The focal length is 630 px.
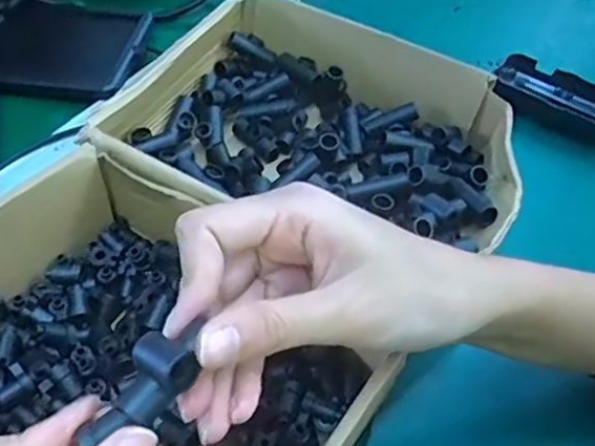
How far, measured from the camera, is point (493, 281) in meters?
0.261

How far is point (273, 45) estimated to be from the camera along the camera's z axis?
49.7 centimetres

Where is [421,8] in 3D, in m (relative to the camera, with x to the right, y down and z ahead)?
(0.127, -0.220, 0.639)

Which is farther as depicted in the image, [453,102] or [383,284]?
[453,102]

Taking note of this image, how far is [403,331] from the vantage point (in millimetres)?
239

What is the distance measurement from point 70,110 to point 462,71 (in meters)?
0.292

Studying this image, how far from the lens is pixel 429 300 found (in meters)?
0.242

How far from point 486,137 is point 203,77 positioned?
0.214 m

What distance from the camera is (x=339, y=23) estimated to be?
46.3cm

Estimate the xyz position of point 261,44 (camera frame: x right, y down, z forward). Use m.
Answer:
(-0.029, -0.143, 0.497)

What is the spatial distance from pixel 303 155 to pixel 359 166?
4.3 centimetres

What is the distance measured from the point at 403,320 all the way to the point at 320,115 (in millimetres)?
282

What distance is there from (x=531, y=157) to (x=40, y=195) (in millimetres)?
398

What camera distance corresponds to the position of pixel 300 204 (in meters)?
0.232

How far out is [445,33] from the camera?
0.618m

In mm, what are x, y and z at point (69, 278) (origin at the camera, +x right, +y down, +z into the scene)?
(-124, 30, 346)

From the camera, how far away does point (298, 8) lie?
0.470 m

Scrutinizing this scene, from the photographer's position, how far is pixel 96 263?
35.9cm

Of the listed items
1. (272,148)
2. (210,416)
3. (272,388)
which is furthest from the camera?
(272,148)

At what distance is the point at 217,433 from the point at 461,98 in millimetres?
320

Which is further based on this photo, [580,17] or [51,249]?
[580,17]

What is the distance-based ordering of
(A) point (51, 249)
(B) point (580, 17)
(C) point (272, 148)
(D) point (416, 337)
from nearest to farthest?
1. (D) point (416, 337)
2. (A) point (51, 249)
3. (C) point (272, 148)
4. (B) point (580, 17)

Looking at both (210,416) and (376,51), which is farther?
(376,51)
